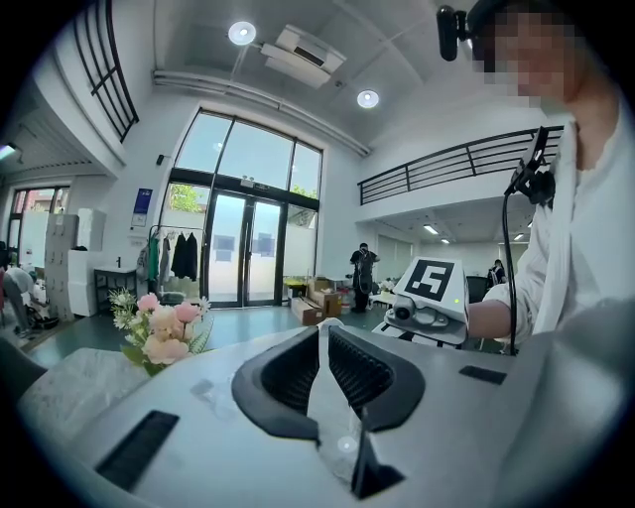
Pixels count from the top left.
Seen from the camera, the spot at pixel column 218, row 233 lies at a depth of 2.65 meters.
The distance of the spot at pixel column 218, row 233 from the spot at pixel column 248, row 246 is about 0.66 meters.
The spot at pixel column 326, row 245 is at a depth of 3.80 meters.
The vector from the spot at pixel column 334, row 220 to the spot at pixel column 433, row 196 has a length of 2.41 meters.
